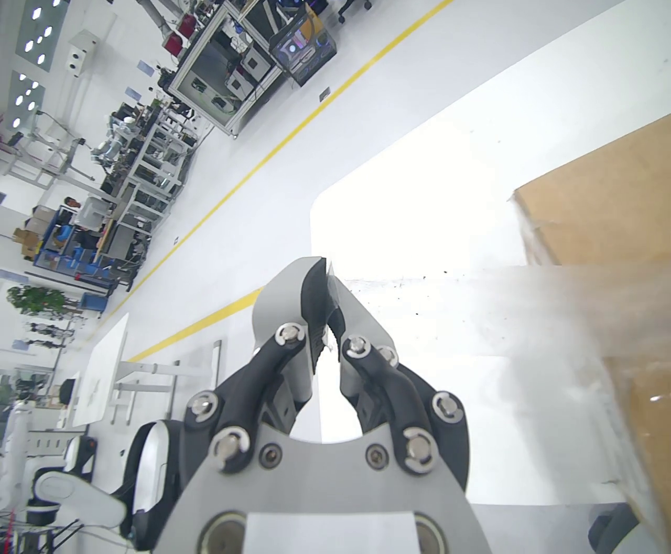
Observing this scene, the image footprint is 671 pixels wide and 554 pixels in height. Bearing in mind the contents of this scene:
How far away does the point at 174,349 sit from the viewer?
2.24 m

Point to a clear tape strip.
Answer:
(471, 310)

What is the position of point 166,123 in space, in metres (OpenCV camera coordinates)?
(-2.850, -2.807, 4.295)

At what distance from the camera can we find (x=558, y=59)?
0.33 metres

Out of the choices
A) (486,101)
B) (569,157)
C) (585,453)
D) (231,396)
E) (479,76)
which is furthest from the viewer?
(479,76)

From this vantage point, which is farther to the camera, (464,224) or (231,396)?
(464,224)

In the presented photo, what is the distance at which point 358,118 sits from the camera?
166.5cm

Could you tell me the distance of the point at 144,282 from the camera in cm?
379.0

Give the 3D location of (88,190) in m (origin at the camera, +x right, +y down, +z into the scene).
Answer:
(-3.878, -1.462, 3.837)

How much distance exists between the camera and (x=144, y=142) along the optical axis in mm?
3816

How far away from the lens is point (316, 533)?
0.05 meters

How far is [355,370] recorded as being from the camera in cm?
8.6

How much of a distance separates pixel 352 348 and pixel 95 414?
196.3 cm

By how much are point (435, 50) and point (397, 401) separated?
2.06 m

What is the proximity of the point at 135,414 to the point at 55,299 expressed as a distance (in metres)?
4.15

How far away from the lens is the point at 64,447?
270.6 centimetres

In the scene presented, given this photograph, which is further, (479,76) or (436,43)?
(436,43)

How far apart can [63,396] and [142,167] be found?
3414 mm
